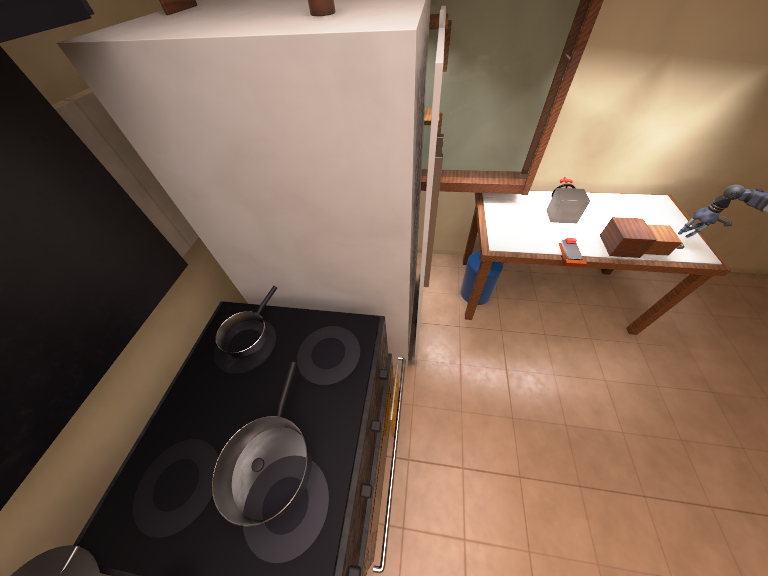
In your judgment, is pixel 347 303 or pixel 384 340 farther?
pixel 347 303

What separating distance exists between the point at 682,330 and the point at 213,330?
3.13m

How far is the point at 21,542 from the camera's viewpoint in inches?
43.67

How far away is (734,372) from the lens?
1935 mm

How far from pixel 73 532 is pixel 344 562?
139.7 cm

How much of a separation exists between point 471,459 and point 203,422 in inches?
57.17

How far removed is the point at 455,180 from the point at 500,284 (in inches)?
41.65

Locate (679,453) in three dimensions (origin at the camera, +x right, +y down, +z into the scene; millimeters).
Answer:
(1722, 964, 1667)

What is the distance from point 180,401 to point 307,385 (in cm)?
48.6

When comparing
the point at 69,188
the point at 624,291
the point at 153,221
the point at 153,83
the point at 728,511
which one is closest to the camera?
the point at 153,83

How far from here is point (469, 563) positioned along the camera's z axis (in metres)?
1.43

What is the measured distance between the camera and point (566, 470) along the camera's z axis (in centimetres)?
164.5

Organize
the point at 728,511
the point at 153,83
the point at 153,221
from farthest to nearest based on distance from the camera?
the point at 728,511
the point at 153,221
the point at 153,83

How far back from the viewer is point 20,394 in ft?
2.94

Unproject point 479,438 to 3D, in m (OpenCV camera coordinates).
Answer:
(0.591, 0.931, 1.770)

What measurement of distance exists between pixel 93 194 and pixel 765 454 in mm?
3555

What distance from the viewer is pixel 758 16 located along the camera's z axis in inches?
51.94

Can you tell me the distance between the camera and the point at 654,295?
234.9 cm

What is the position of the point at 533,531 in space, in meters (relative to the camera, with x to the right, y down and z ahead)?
(0.779, 1.268, 1.490)

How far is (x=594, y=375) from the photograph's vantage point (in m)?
1.97

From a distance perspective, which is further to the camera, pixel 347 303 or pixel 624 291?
pixel 624 291

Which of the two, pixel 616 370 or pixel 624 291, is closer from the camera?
pixel 616 370

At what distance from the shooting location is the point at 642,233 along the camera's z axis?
5.040ft
